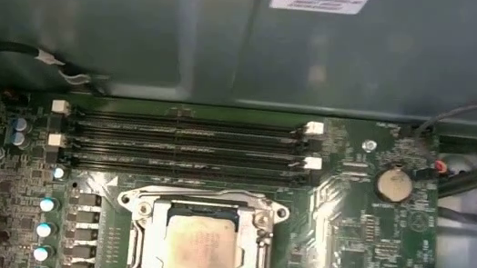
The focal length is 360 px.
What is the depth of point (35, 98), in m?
0.225
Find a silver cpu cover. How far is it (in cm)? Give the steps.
Location: (200, 243)
Endpoints: (129, 249), (270, 257)
Span in the image = √((270 - 129)² + (257 - 249)²) = 141 px
Real span ≈ 8.2 cm
Distance = focal length · real span / span in the image = 360 · 8.2 / 141 = 20.9 cm
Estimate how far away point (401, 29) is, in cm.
12.9
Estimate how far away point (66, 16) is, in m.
0.147
